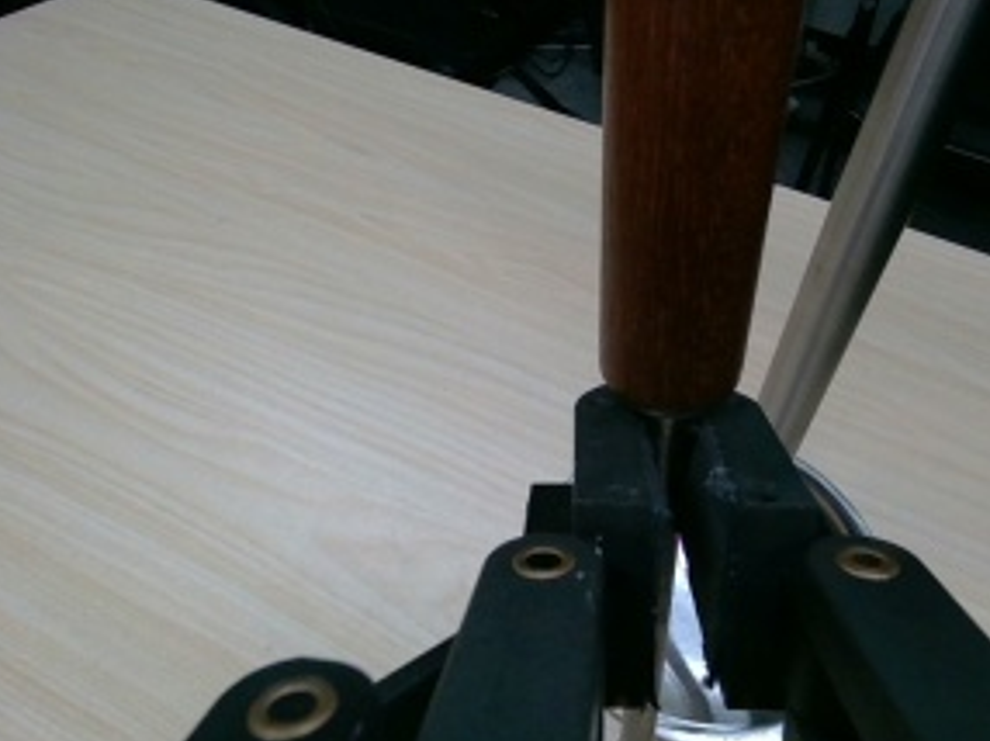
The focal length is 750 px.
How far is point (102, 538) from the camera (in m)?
0.305
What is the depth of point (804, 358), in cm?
21.0
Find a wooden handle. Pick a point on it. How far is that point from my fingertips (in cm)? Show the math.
Where the fingertips would meet: pixel (652, 455), depth ≈ 11.2 cm
Wooden handle: pixel (700, 36), depth ≈ 7.0 cm
Ahead = object depth − fingertip depth = 7.0 − 11.2 = -4.2 cm
Right of the fingertips ≈ 0.1 cm
Down from the fingertips ≈ -4.2 cm
Distance = √(ahead² + right² + down²) = √((-4.2)² + 0.1² + (-4.2)²) = 5.9 cm
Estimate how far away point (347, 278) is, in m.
0.417
